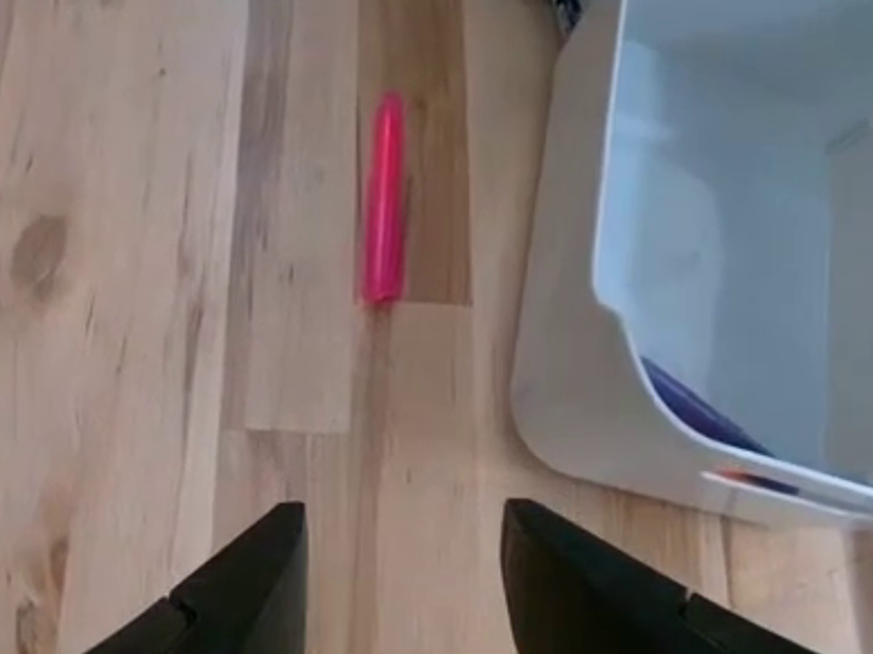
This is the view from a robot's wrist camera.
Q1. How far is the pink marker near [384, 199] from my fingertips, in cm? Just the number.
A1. 18.4

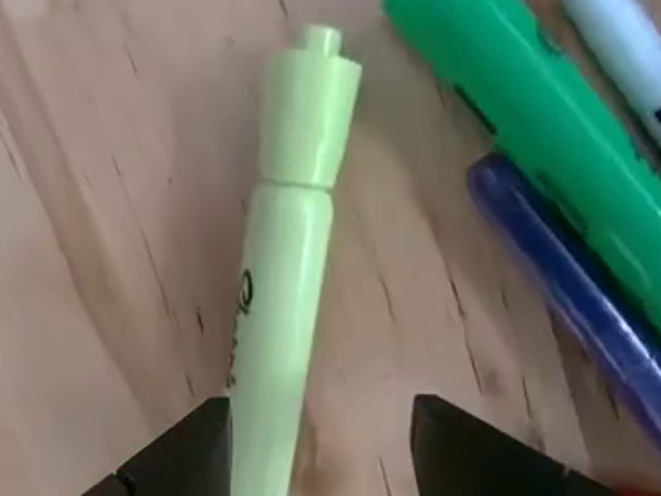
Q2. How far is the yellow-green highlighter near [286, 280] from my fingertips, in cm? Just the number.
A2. 2.7

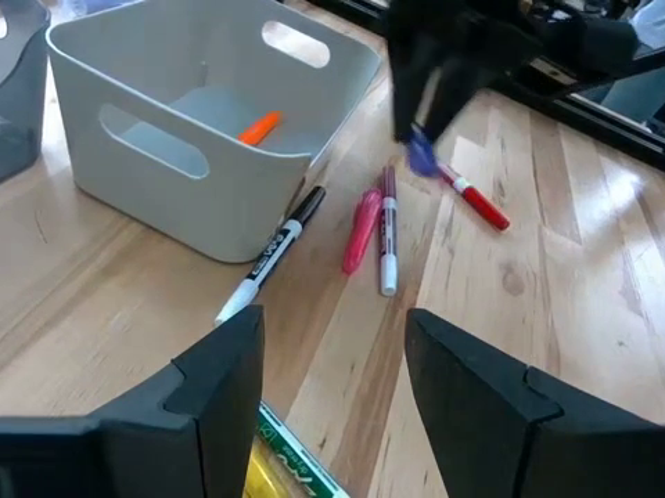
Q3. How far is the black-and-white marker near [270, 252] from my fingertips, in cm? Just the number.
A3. 16.8

